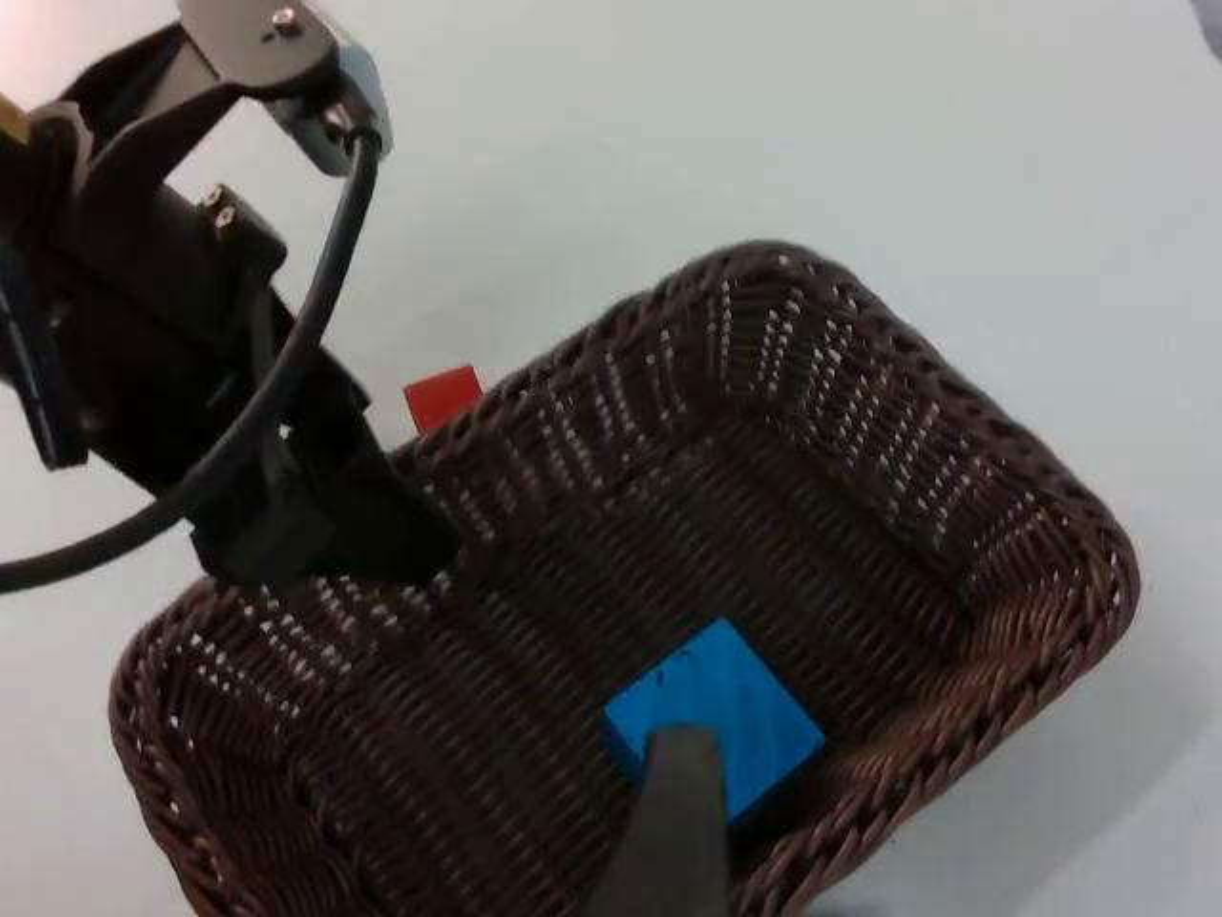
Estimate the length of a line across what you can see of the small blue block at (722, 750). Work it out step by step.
Physical size ≈ 5.0 cm
Edges: (653, 669), (763, 797)
Size in pixels = √((763 - 653)² + (797 - 669)²) = 169 px
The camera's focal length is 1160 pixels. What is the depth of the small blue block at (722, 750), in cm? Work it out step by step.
Distance from the camera = focal length · physical size / size in pixels = 1160 · 5.0 / 169 = 34.3 cm
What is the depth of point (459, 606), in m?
0.43
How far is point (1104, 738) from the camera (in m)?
0.42
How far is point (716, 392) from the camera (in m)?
0.46
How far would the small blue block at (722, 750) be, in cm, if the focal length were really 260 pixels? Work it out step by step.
Distance from the camera = focal length · physical size / size in pixels = 260 · 5.0 / 169 = 7.7 cm
